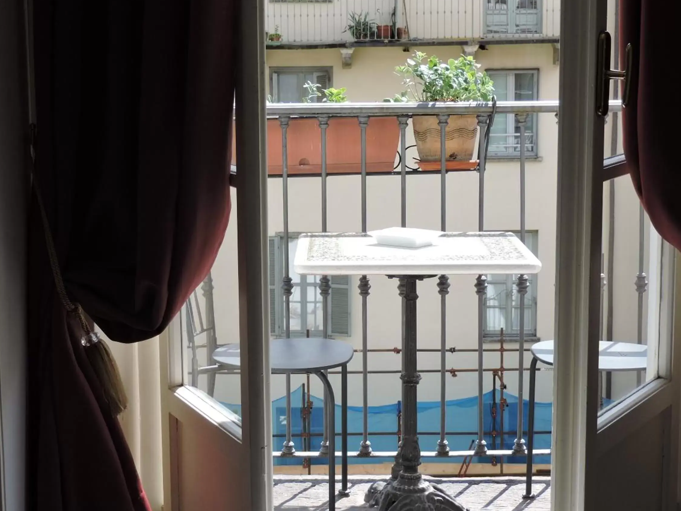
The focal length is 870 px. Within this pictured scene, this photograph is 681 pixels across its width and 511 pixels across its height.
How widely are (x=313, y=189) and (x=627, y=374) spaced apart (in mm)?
6956

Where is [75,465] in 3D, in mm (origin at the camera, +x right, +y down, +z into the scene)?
(-594, 470, 1929)

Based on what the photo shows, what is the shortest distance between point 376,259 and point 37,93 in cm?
112

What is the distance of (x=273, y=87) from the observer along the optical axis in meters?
9.82

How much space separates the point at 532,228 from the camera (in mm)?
9188

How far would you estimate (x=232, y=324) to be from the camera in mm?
2059

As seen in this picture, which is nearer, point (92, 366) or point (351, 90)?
point (92, 366)

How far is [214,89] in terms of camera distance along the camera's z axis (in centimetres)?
182

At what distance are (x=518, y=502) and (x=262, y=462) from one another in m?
1.36

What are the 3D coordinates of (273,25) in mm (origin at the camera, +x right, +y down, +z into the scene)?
(-761, -2622, 9781)

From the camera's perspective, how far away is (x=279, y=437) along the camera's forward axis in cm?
487

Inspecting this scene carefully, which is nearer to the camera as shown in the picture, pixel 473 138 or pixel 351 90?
pixel 473 138

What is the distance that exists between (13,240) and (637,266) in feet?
4.93

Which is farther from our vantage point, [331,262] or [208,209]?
[331,262]

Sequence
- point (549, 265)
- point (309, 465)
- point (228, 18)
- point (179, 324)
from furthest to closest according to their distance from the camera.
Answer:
point (549, 265) → point (309, 465) → point (179, 324) → point (228, 18)

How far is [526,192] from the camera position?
938cm

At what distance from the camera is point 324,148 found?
3202 millimetres

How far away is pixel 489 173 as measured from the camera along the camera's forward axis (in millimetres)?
9415

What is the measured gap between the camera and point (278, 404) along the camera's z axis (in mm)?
6263

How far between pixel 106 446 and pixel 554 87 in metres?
9.01

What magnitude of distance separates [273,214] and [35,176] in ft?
20.7

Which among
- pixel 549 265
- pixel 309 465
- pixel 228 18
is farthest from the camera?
pixel 549 265

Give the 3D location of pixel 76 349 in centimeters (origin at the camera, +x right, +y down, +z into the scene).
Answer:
(-60, 21, 194)
